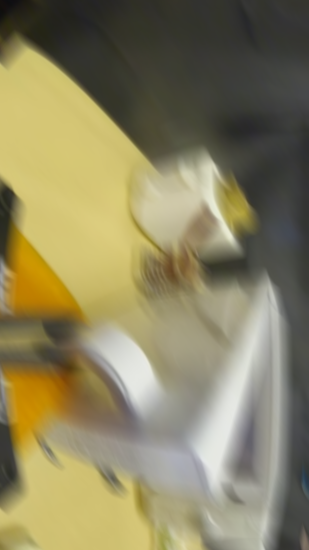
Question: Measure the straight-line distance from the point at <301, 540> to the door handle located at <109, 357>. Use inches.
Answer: Looks like 42.0 in.

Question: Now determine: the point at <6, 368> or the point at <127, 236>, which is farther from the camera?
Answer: That's the point at <127, 236>.

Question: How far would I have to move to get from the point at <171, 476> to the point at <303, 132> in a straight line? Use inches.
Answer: 39.7 in or so.

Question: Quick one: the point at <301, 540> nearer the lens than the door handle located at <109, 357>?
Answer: nope

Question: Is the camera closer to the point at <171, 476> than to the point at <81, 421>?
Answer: yep

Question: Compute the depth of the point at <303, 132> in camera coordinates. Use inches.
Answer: It's 27.6 in away.

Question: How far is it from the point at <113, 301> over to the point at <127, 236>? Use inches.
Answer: Approximately 5.4 in.

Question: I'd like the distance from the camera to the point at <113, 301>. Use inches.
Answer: The depth is 18.0 in.

